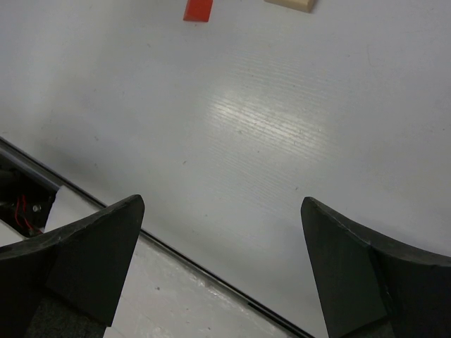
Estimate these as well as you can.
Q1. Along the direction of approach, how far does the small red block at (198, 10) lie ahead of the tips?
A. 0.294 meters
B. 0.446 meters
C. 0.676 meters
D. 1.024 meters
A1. A. 0.294 meters

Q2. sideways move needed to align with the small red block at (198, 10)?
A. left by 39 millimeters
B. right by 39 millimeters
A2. A. left by 39 millimeters

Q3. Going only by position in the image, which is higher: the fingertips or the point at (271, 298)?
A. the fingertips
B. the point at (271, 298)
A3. A. the fingertips

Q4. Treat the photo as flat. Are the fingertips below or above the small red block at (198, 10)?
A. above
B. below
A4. B. below

